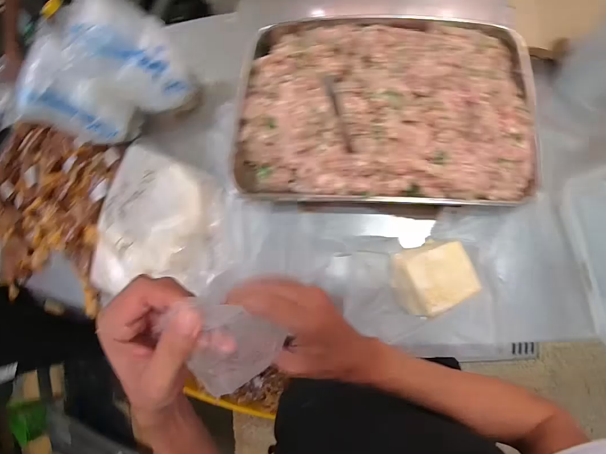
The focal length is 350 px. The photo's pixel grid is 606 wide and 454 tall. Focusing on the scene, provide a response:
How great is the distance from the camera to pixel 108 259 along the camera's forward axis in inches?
22.01

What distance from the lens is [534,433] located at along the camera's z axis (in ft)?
0.788

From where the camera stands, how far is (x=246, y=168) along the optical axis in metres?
0.562

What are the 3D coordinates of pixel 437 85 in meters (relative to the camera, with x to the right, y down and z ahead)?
(0.199, -0.221, 0.479)

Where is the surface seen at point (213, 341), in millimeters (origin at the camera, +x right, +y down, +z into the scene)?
(-64, 77, 225)

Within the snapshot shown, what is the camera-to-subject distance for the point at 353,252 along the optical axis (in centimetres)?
53.7

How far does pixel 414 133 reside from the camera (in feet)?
1.550

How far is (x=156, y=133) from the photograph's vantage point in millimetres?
780

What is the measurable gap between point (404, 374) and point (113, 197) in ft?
1.858

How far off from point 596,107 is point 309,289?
59.9 centimetres

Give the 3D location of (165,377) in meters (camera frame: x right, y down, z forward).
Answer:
(-0.090, 0.093, 0.194)

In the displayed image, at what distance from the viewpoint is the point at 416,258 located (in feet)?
1.493

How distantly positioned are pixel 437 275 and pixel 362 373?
20.3 cm

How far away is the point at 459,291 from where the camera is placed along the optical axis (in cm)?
42.8

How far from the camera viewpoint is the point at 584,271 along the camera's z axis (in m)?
0.433
